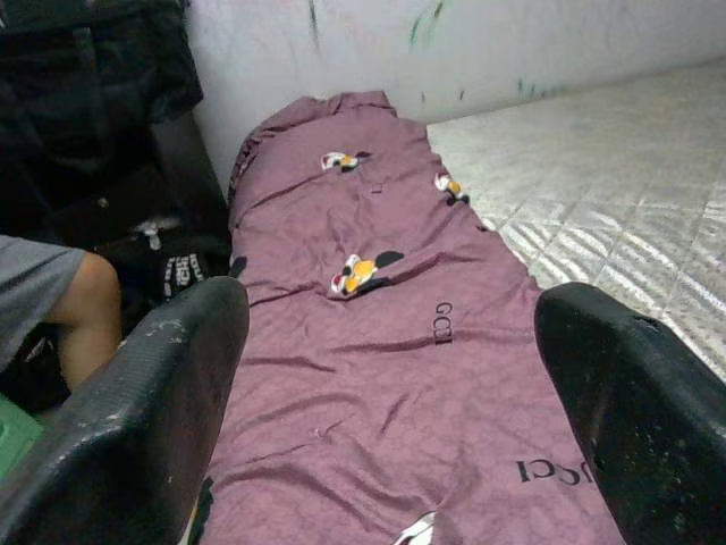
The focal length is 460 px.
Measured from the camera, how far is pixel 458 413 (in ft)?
1.515

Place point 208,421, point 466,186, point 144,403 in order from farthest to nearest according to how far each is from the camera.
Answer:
point 466,186, point 208,421, point 144,403

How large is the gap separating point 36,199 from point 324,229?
2.085 feet

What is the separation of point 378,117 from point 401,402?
0.906 m

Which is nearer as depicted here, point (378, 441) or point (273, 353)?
point (378, 441)

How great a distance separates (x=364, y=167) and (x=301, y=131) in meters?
0.247

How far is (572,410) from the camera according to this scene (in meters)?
0.088

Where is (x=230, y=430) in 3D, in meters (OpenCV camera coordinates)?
(-0.155, 0.182, 0.528)

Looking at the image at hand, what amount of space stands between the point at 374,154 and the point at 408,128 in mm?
136

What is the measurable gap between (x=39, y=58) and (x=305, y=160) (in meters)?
0.539

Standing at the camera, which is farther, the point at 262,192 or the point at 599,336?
the point at 262,192

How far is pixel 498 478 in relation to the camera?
38.1 cm

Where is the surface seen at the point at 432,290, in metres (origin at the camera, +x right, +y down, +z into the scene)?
(0.095, 0.026, 0.662)

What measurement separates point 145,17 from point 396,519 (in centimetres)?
95.2

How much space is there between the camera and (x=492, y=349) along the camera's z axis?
1.790 feet

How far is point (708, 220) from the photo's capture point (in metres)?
0.719

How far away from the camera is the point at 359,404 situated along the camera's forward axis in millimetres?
511

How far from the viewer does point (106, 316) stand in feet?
2.776

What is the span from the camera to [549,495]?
14.04 inches

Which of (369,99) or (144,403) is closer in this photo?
(144,403)

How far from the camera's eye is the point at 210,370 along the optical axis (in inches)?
3.24

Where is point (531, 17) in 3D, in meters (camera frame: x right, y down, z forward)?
(0.466, -0.715, 1.293)

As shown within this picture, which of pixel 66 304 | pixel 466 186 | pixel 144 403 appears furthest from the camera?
pixel 466 186
